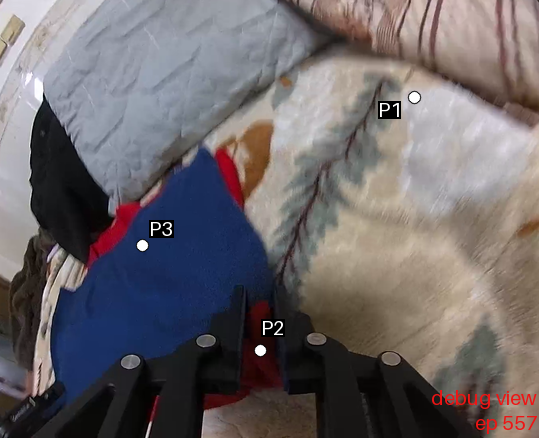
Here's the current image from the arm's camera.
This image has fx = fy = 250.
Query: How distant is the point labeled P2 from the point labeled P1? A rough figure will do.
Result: about 7 in
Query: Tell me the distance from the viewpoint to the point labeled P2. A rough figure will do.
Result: about 4 in
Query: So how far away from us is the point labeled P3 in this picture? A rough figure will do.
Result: about 8 in
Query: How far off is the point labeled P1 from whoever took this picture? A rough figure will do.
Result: about 5 in
